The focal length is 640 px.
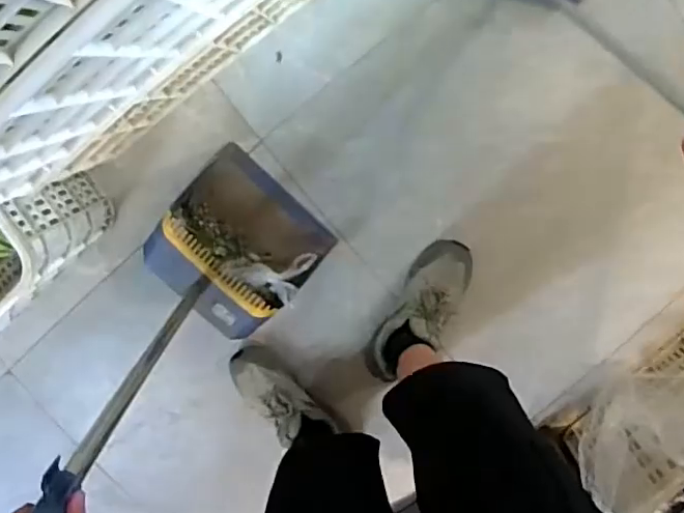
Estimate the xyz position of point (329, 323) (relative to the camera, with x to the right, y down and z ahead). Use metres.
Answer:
(-0.025, 0.125, 1.198)

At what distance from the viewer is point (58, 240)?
0.925 meters

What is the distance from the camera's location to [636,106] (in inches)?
42.54

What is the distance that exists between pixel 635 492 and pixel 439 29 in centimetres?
86.7

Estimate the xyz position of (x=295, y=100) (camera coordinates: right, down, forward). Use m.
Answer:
(-0.083, -0.267, 1.087)

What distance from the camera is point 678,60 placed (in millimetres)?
1063

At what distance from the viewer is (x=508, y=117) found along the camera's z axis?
105.9 cm

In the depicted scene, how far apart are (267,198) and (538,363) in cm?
61.2

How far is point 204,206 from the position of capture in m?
1.139

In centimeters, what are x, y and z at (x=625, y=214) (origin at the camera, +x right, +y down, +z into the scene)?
(54.3, -6.9, 114.7)

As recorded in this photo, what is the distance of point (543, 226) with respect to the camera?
1137 mm

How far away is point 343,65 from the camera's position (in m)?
1.049

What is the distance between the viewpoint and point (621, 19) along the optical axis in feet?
3.403

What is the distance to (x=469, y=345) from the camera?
3.927ft
